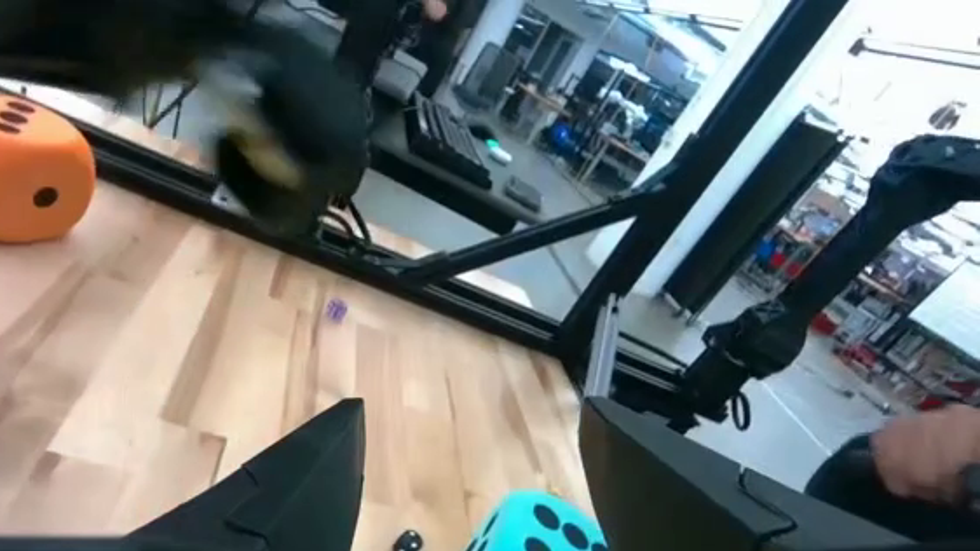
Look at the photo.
Across and up/down, how far is the large orange die from where the TCP is pointing? Reply in plain English.
289 mm to the left and 24 mm up to line up with the large orange die.
Along the approach direction, how far is the large orange die past the fingertips? Answer in a sentence.
That'd be 283 mm.
